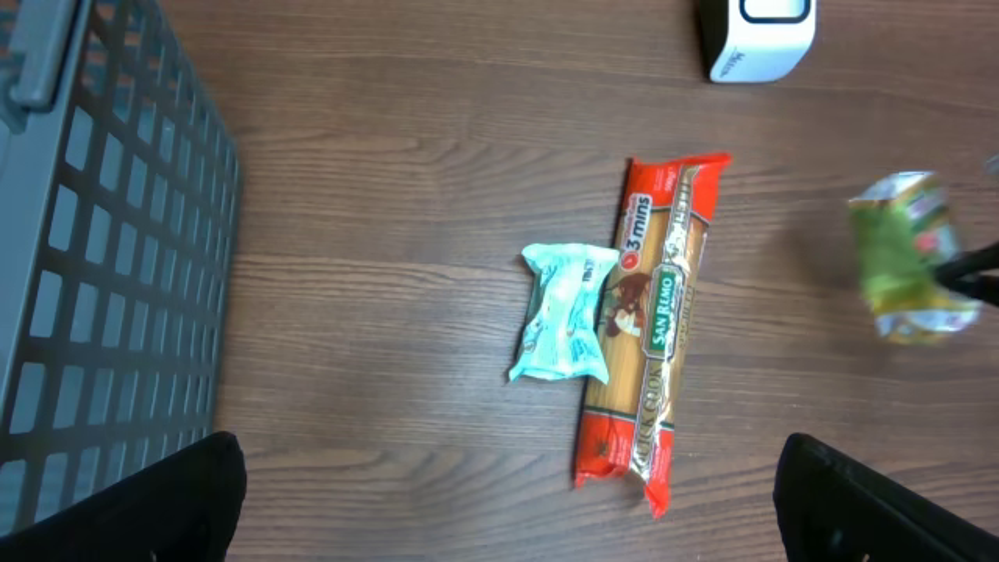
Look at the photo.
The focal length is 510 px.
Measured along the approach axis, the fingertips are short of the grey basket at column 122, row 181 by seven inches.
The lateral move that lines the hand up with the grey basket is eight inches to the left.
